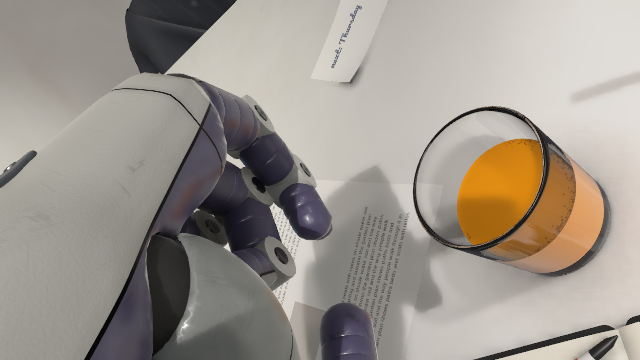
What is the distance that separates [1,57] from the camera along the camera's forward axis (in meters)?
1.474

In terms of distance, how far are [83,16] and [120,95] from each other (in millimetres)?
1814

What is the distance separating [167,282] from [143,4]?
114.6 cm

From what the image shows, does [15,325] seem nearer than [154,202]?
Yes

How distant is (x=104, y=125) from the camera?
0.363ft

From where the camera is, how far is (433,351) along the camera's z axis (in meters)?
0.387

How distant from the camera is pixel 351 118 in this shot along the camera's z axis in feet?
1.741

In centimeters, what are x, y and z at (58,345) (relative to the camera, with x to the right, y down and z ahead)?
(-3.4, 2.2, 7.3)

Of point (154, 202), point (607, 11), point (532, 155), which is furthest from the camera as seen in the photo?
point (607, 11)

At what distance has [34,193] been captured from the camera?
8.9cm

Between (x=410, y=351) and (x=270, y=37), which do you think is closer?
(x=410, y=351)

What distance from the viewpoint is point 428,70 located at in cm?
47.6

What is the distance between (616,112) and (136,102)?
318mm

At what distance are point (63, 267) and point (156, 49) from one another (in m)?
1.165

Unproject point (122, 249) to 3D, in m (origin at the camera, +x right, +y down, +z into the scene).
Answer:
(-0.031, 0.011, 0.088)

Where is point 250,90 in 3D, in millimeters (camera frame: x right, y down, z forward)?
(-86, -110, 690)

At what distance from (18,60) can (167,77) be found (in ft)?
5.258

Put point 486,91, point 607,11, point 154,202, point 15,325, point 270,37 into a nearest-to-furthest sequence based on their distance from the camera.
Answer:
point 15,325 → point 154,202 → point 607,11 → point 486,91 → point 270,37

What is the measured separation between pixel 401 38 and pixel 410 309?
248 millimetres

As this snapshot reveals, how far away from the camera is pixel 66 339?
0.243 ft

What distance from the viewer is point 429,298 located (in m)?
0.403

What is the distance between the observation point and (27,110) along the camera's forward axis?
146.2 centimetres

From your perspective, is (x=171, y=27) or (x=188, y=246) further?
(x=171, y=27)
